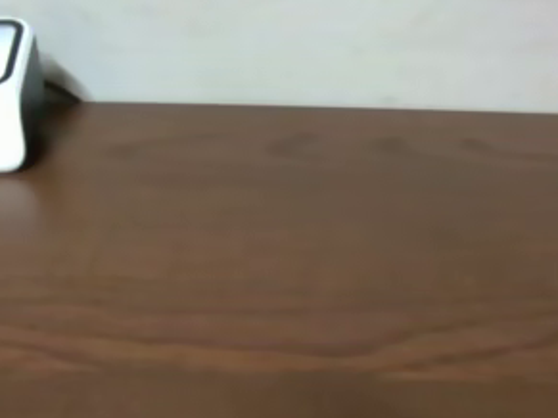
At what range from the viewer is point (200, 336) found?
32.6cm

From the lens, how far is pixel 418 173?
0.485m

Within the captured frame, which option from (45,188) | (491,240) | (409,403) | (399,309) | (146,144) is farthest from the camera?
(146,144)

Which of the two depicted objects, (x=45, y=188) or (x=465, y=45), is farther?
(x=465, y=45)

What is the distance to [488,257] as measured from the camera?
0.393 m

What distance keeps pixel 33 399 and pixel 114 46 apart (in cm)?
36.9

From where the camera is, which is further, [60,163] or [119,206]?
[60,163]

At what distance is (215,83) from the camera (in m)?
0.585

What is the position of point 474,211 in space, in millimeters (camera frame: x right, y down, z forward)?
(137, 3, 439)

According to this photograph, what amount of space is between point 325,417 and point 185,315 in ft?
0.331

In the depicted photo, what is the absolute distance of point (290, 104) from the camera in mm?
595

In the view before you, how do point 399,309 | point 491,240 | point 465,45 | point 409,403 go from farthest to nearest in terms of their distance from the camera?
point 465,45 → point 491,240 → point 399,309 → point 409,403

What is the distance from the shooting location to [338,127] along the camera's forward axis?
556 mm

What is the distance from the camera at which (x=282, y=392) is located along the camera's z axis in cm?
29.4

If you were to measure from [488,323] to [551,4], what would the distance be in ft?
1.113

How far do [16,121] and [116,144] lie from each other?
0.087 meters

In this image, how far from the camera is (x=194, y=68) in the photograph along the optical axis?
1.896 ft

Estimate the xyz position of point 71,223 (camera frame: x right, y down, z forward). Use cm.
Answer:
(-13.9, 1.0, 41.7)

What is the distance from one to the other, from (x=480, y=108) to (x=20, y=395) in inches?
18.68

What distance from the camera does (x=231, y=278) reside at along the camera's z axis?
36.9 cm

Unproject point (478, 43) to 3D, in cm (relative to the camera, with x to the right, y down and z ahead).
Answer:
(17.8, -14.7, 56.5)

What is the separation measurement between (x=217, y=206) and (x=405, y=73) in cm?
24.4

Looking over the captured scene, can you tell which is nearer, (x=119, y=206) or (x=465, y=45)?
(x=119, y=206)
